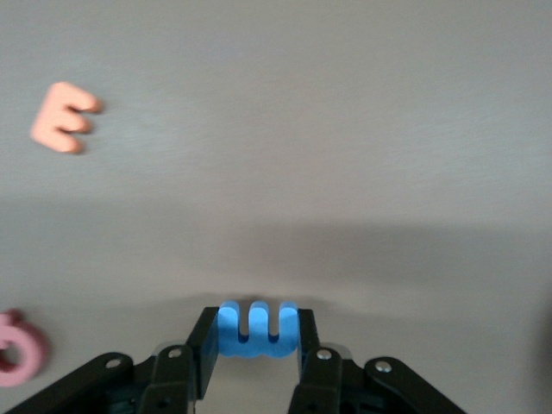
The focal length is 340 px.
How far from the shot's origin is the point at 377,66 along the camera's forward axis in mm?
170

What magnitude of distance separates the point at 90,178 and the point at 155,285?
0.064m

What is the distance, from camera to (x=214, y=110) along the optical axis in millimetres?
170

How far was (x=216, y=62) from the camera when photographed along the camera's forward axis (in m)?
0.168

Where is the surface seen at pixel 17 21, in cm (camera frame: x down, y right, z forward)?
(-9.4, -12.9, 16.5)

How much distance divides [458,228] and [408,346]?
2.71 inches

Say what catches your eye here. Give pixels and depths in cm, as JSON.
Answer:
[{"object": "pink letter", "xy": [16, 348], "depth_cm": 17.3}]

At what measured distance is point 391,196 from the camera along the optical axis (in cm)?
17.5

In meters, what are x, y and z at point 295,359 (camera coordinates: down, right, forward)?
(0.080, 0.009, 0.180)

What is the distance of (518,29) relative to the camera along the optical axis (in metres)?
0.170

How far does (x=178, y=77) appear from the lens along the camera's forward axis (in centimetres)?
16.8

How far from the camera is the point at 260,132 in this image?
0.171 m

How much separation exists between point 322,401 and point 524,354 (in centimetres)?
16.0

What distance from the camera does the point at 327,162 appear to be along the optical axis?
17.3 cm

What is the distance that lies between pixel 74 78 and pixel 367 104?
14.9 centimetres
